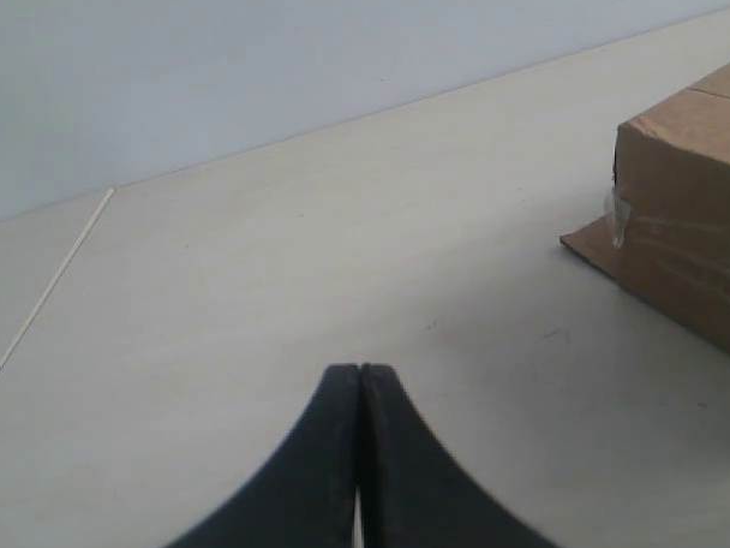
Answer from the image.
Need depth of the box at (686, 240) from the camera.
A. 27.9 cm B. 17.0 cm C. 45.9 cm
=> A
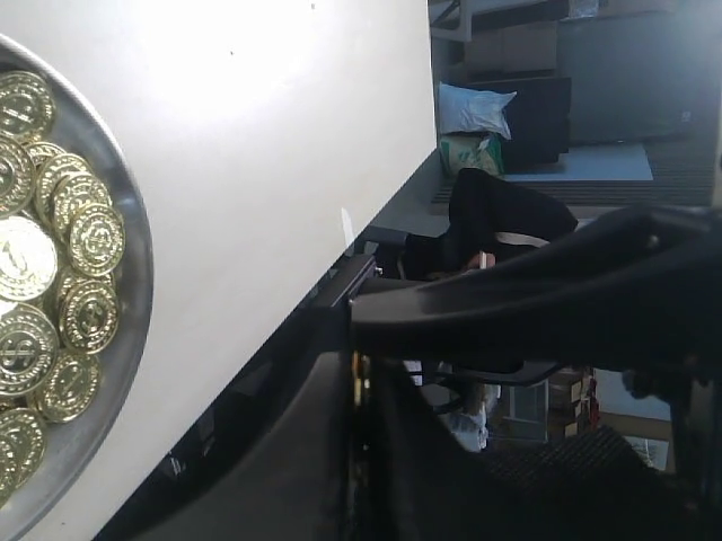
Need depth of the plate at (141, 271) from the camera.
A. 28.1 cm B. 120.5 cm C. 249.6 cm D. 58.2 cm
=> A
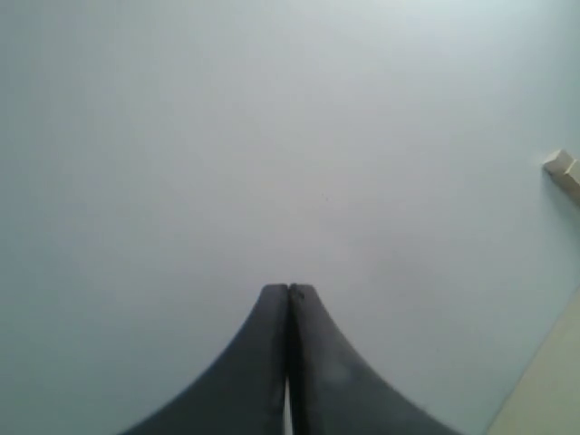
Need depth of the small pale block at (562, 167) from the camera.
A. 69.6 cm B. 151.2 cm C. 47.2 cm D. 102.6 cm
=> D
